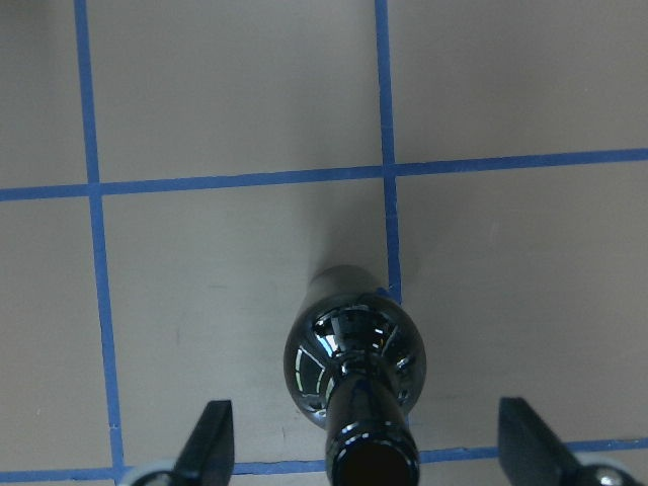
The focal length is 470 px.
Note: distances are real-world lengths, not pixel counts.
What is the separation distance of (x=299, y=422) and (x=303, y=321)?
195 mm

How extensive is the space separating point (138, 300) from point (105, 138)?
13.5 cm

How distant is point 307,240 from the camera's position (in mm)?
383

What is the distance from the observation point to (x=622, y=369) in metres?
0.389

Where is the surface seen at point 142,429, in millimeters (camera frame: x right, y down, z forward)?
(-157, 158, 394)

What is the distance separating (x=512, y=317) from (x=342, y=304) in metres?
0.215

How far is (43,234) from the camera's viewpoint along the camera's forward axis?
1.263 feet

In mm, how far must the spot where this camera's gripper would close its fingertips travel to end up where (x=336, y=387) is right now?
33

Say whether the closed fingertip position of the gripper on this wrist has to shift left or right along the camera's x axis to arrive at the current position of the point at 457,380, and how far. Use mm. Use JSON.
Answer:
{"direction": "right", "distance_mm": 95}

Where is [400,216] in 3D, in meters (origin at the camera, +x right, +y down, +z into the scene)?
(0.059, -0.021, 0.382)

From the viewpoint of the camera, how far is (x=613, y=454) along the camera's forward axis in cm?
39.3

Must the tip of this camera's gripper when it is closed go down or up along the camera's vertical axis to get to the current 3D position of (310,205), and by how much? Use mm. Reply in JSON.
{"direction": "up", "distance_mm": 89}

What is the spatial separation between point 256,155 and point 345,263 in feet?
0.374

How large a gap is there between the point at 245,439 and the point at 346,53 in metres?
0.329

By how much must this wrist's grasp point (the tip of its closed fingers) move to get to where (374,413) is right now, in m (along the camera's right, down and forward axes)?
(0.003, -0.004, -0.013)

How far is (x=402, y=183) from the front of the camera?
380 millimetres

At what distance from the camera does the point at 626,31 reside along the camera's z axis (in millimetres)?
371

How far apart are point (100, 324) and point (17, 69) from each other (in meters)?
0.218

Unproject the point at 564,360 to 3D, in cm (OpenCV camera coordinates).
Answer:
(19.6, 9.9, 38.8)

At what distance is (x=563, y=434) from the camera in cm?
39.2

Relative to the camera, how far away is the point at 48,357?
0.391m

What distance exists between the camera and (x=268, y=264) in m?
0.385
